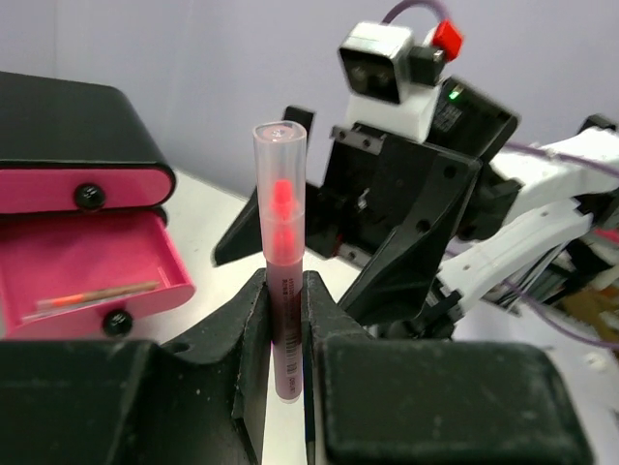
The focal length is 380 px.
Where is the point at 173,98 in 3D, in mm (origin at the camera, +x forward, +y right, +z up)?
(743, -253, 271)

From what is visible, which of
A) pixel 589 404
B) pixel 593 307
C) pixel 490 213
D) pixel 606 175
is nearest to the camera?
pixel 490 213

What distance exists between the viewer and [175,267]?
17.25 inches

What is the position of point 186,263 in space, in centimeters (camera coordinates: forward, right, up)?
(57.4, -17.6, -4.2)

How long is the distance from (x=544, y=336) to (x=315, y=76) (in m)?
0.717

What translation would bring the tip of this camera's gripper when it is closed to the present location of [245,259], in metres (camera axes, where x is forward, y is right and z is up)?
(0.485, -0.090, -0.022)

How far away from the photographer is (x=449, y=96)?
270 mm

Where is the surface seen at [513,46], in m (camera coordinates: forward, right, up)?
(0.590, 0.331, 0.298)

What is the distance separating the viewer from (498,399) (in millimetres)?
30

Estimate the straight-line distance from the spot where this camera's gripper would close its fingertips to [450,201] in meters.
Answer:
0.107

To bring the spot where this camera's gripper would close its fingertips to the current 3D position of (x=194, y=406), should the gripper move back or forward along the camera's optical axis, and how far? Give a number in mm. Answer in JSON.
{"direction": "back", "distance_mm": 97}

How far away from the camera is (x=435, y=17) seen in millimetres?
590

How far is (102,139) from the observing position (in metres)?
0.409

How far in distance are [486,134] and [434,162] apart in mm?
85

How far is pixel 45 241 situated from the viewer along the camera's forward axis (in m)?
0.411

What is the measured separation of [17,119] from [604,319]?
2692 millimetres

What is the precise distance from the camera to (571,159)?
38.9 centimetres

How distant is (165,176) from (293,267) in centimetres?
36.5

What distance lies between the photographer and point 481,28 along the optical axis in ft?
1.918

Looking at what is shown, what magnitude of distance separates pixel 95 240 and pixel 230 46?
430mm

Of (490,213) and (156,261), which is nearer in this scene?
(490,213)

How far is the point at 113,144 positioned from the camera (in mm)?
411

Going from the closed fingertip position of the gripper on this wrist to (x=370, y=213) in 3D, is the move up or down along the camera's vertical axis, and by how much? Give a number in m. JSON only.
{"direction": "up", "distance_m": 0.032}

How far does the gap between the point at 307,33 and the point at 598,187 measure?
0.485 meters

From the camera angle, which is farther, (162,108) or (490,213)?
(162,108)

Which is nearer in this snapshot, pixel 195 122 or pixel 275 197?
pixel 275 197

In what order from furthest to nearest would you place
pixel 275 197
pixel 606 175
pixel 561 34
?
pixel 561 34
pixel 606 175
pixel 275 197
